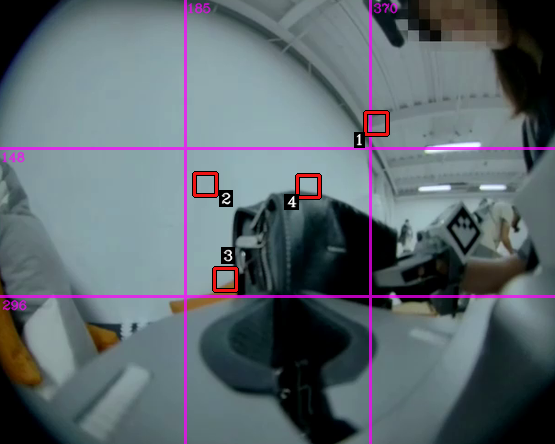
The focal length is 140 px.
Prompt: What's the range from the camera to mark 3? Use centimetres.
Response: 53.2

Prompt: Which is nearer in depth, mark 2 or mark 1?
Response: mark 2

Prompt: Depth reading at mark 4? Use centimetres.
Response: 90.6

